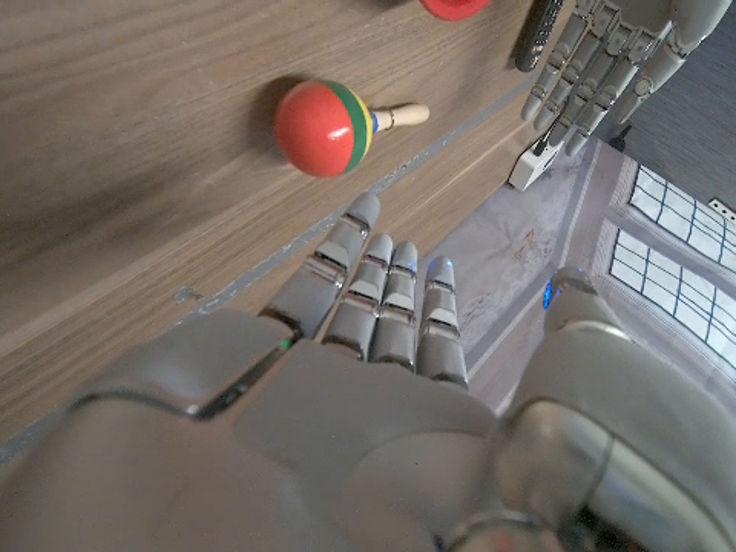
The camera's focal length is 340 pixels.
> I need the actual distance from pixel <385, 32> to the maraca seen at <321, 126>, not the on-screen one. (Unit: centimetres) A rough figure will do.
11 centimeters
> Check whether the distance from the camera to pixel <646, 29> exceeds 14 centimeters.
yes
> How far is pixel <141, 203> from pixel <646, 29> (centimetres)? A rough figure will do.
41 centimeters
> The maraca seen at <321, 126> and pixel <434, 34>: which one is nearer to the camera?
the maraca seen at <321, 126>
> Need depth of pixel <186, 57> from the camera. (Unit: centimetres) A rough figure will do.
19 centimeters
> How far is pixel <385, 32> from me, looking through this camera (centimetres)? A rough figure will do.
26 centimeters
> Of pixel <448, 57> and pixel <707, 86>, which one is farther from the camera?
pixel <707, 86>
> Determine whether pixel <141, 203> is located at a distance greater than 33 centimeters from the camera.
no
